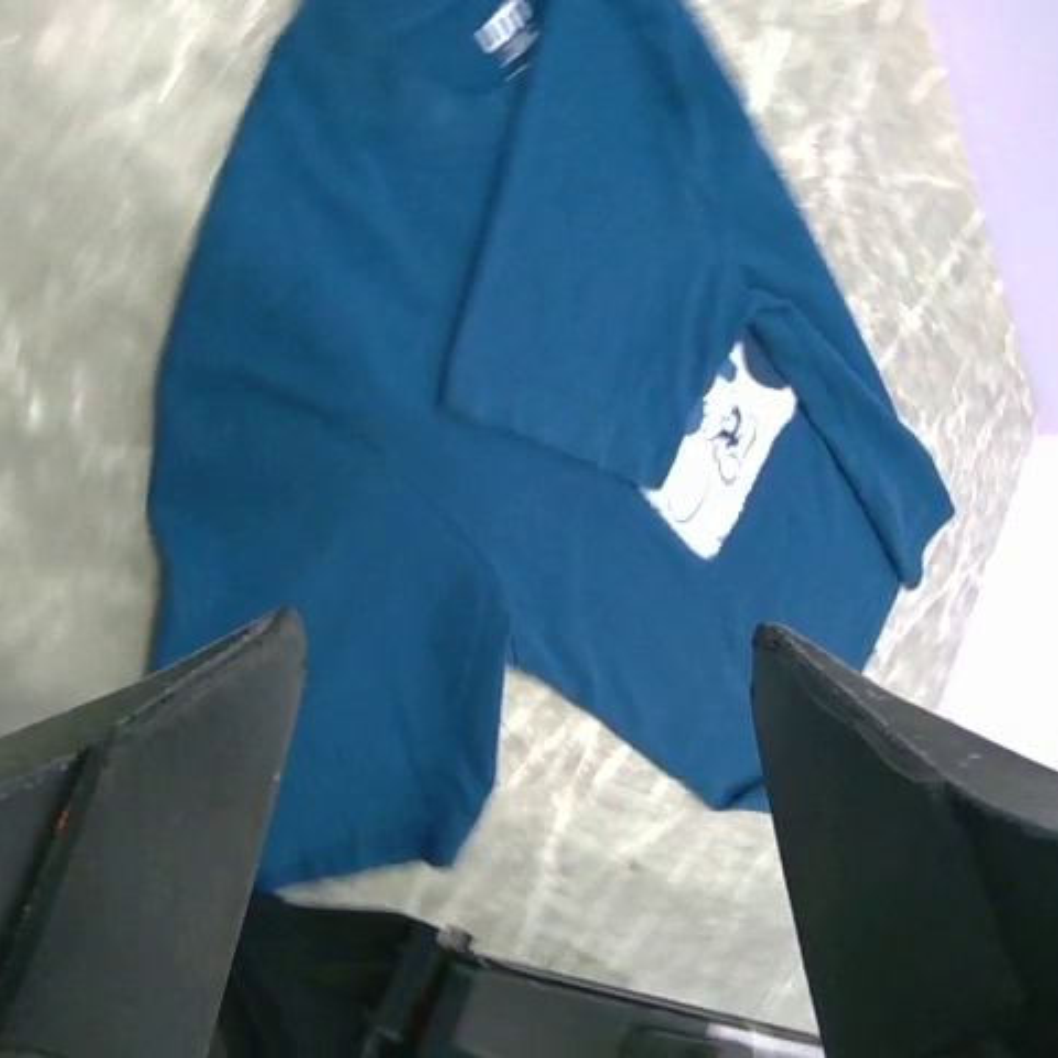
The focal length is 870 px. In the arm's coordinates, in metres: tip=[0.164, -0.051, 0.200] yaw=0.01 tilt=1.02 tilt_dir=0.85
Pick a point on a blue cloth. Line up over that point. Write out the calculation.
Blue cloth: at (525, 395)
Spot straight below the gripper: (104, 504)
Error right in the picture ≈ 0.182 m
Error up in the picture ≈ 0.031 m
Picture right, in the arm's axes = (cos(yaw), sin(yaw)) = (cos(0.01), sin(0.01)) = (1.000, 0.010)
Picture up, in the arm's axes = (-sin(yaw), cos(yaw)) = (-0.010, 1.000)
Move = error right × picture right + error up × picture up = 0.182 × (1.000, 0.010) + 0.031 × (-0.010, 1.000) = (0.182, 0.033) m
New position = tip + move = (0.164, -0.051) + (0.182, 0.033) = (0.346, -0.018) m
Distance to move = √(0.182² + 0.033²) = 0.185 m
Lined up before the move (within 0.02 m)? 0.185 ≥ 0.02, so no
